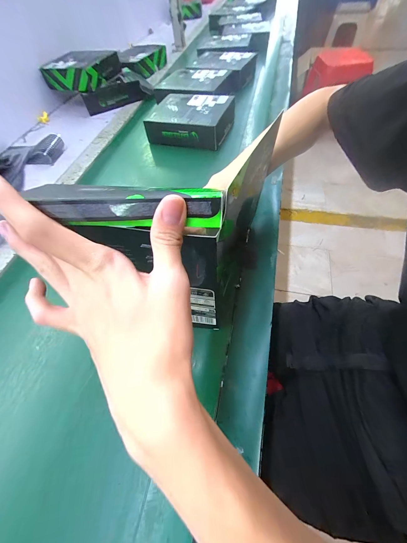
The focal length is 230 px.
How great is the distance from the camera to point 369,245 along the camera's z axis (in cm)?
123.8

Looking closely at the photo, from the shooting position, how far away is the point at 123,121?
659mm

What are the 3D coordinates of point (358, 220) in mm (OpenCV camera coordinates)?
(905, -299, 1334)

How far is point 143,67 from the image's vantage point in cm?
79.5

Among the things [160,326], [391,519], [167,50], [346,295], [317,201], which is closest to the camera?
[160,326]

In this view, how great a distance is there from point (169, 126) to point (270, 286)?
0.44 metres

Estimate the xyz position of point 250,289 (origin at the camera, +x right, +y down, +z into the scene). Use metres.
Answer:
(0.070, 0.027, 0.340)

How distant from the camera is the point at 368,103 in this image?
0.926 feet

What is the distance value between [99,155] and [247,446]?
0.67 metres

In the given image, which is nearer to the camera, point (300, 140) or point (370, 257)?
point (300, 140)

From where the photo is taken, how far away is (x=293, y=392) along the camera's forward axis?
1.466ft

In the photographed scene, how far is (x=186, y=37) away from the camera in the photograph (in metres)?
1.07

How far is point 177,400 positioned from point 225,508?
58mm

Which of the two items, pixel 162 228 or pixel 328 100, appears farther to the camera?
pixel 328 100

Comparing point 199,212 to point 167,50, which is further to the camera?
point 167,50

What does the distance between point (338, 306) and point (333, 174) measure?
1355 mm

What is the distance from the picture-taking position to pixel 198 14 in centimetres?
130.8

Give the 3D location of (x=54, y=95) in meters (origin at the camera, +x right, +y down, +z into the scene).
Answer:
(-0.465, -0.551, 0.713)

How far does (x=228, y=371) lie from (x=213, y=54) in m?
0.98

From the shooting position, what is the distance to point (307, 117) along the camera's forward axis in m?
0.32

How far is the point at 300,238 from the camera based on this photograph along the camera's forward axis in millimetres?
1288

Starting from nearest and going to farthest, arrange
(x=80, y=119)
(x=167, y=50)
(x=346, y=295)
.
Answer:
(x=80, y=119), (x=167, y=50), (x=346, y=295)

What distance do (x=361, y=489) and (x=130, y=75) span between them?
3.623 feet
